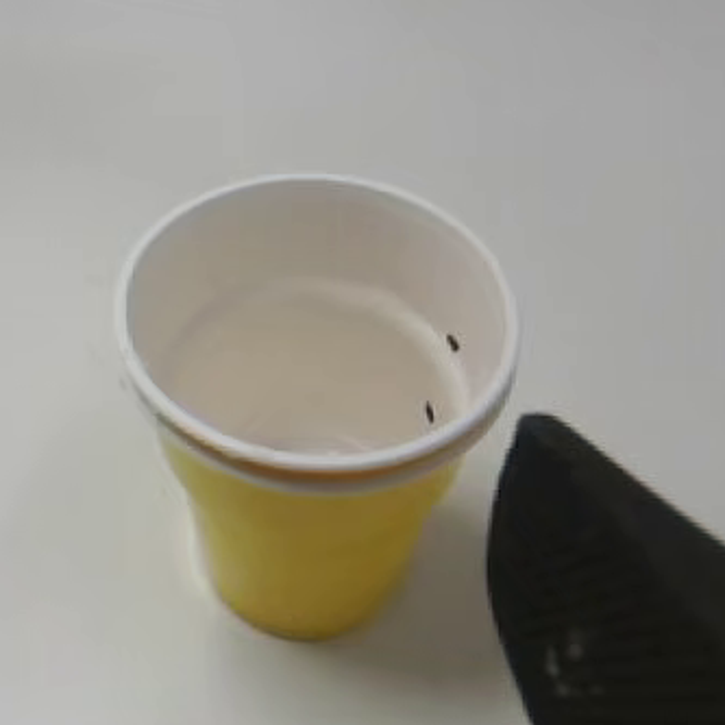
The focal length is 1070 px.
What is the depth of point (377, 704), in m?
0.224
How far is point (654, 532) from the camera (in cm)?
9.5
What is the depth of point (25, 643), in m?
0.234
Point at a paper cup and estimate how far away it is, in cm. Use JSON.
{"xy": [316, 329], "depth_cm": 22.8}
